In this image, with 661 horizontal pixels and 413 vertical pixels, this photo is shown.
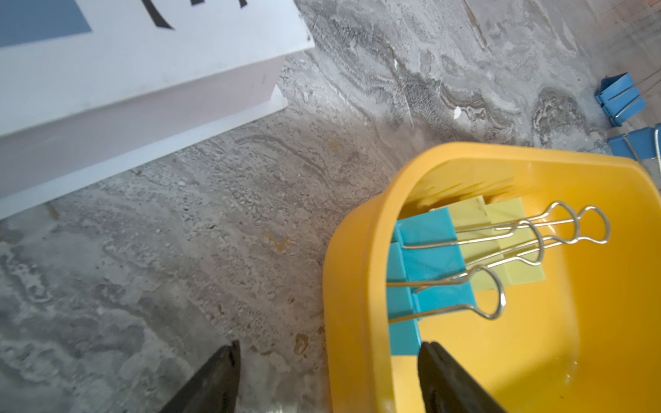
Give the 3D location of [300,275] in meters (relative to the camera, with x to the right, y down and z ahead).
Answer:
(-0.014, 0.032, 0.125)

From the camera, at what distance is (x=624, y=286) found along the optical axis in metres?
0.180

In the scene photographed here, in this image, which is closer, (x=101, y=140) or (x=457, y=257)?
(x=101, y=140)

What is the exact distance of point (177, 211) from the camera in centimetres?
10.7

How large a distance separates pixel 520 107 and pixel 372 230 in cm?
23.8

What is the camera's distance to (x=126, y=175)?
0.101m

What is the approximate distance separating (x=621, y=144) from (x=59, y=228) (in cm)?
48.3

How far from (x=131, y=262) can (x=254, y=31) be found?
0.302ft

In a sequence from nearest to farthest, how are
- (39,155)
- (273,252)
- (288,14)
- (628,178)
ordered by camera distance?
(39,155)
(288,14)
(273,252)
(628,178)

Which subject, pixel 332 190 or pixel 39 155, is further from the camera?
pixel 332 190

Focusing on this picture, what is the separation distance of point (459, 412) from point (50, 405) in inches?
5.02

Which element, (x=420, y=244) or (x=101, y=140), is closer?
(x=101, y=140)

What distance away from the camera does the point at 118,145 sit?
0.091 meters

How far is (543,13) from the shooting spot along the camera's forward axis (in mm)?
272

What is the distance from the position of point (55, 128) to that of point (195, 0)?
53mm

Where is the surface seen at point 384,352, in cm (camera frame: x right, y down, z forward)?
(1.4, 3.5, 6.6)

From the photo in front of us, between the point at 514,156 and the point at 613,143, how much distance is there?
1.068 feet

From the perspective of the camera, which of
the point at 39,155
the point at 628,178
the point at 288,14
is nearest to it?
the point at 39,155

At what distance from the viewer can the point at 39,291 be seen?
8.7 cm

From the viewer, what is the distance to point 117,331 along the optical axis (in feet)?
0.309

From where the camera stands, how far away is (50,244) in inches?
3.54

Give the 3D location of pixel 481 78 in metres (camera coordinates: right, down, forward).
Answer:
(0.124, -0.099, 0.209)

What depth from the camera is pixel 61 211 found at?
92 mm
